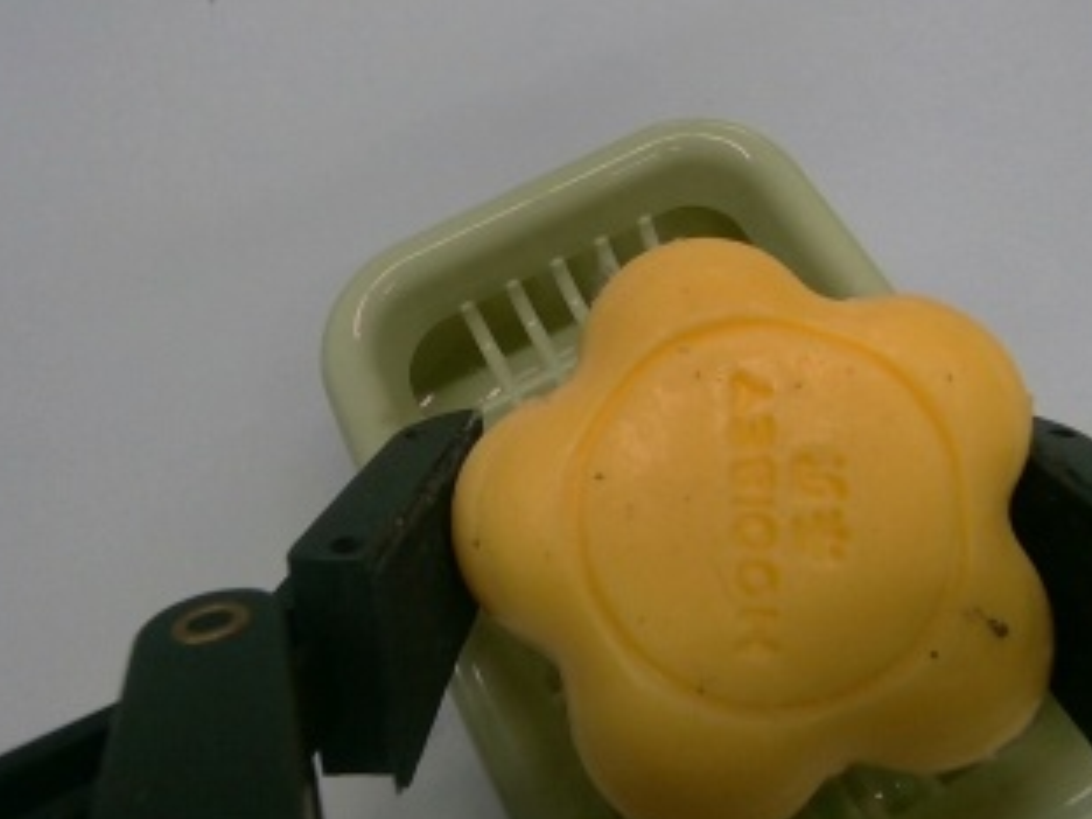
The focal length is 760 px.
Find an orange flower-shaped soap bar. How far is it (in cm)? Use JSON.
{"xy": [736, 540], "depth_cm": 6.3}
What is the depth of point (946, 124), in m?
0.168
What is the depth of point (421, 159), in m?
0.169
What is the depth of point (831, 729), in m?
0.062
